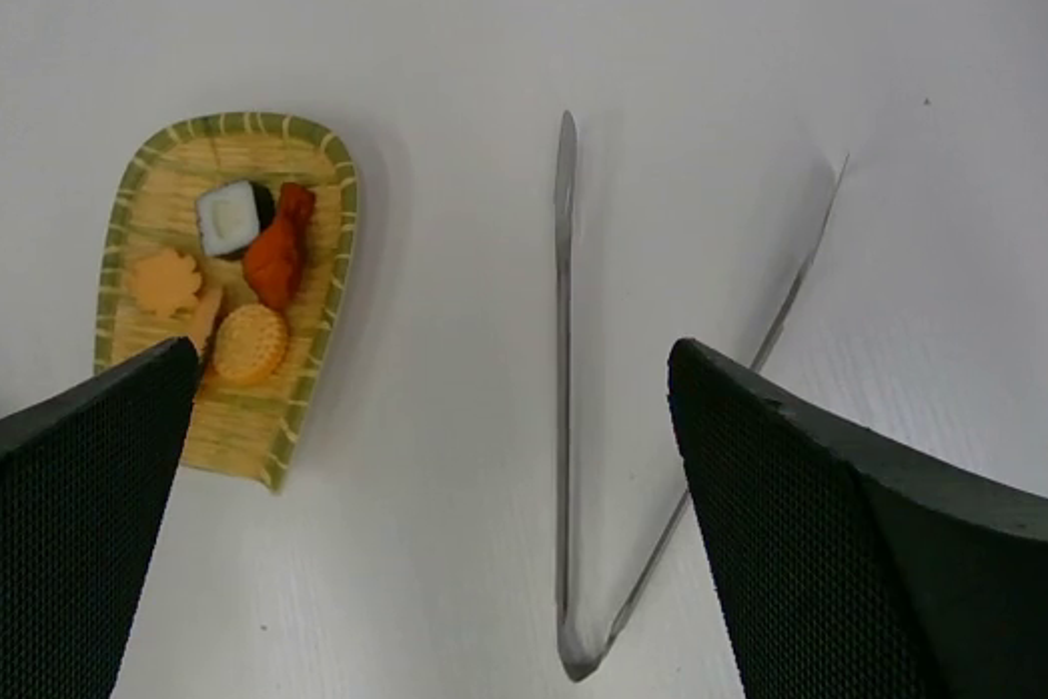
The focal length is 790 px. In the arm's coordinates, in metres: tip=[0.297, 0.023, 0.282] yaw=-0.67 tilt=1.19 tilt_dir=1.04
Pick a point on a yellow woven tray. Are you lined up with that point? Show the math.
Yellow woven tray: pixel (115, 257)
Going straight down, the gripper lands at: (607, 432)
Error right in the image ≈ -0.287 m
Error up in the image ≈ 0.107 m
Image right, in the arm's axes = (cos(yaw), sin(yaw)) = (cos(-0.67), sin(-0.67)) = (0.784, -0.621)
Image up, in the arm's axes = (-sin(yaw), cos(yaw)) = (0.621, 0.784)
Move = error right · image right + error up · image up = -0.287 · (0.784, -0.621) + 0.107 · (0.621, 0.784) = (-0.159, 0.262) m
Goal = tip + move = (0.297, 0.023) + (-0.159, 0.262) = (0.138, 0.285) m
Distance to move = √((-0.159)² + 0.262²) = 0.306 m
Lined up (within 0.02 m)? 0.306 ≥ 0.02, so no
